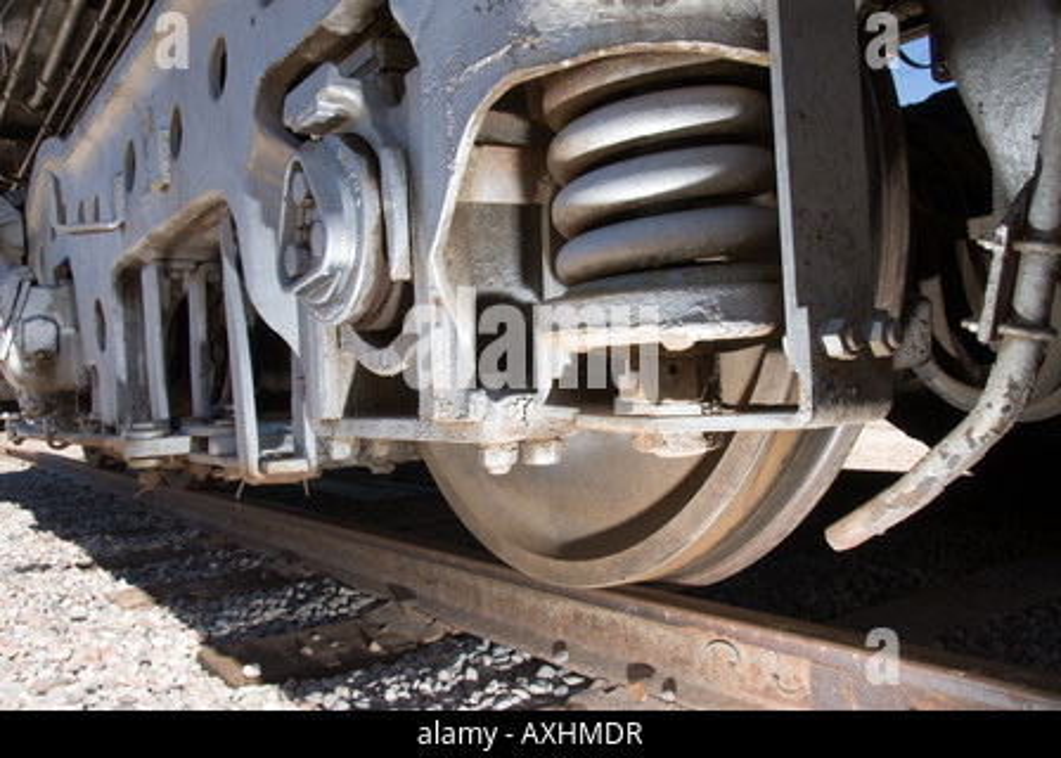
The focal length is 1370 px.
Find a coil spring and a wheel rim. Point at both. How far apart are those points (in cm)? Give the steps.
Coil spring: pixel (659, 164), depth ≈ 130.8 cm
Wheel rim: pixel (697, 491), depth ≈ 154.0 cm
Gap in the image plane ≈ 33.7 cm
Depth gap = 154.0 - 130.8 = 23.2 cm
Total distance = √(gap in the image plane² + depth gap²) = √(33.7² + 23.2²) = 40.9 cm
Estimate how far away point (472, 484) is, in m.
1.872
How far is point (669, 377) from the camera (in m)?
1.422
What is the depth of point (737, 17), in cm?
125.7
